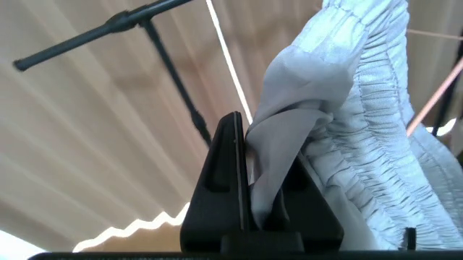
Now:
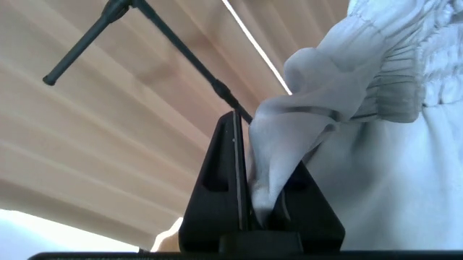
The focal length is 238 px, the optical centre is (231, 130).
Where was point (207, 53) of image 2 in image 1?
[190, 77]
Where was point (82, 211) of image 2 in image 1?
out of view
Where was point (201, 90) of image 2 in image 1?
[175, 110]
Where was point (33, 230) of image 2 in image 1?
out of view
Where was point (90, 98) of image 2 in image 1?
[56, 89]
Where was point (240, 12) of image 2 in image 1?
[231, 52]
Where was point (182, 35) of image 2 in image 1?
[172, 56]
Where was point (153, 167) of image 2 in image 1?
[102, 172]
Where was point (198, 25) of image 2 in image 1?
[190, 51]
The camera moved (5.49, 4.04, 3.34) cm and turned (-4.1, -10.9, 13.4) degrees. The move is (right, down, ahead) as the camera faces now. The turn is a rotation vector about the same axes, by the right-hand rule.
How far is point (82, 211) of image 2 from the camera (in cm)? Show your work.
In image 1: out of view, so can't triangulate
Estimated depth ≈ 136.3 cm
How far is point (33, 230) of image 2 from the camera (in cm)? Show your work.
In image 1: out of view, so can't triangulate
Estimated depth ≈ 116.4 cm
